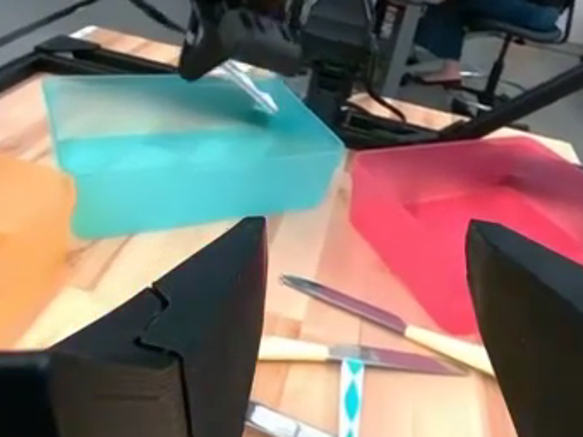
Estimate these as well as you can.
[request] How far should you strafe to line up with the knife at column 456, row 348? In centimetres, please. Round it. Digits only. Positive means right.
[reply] +9
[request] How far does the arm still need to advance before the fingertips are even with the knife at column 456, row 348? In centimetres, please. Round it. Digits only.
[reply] 24
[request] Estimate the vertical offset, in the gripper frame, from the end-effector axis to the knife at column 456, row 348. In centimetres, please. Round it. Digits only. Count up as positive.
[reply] -23
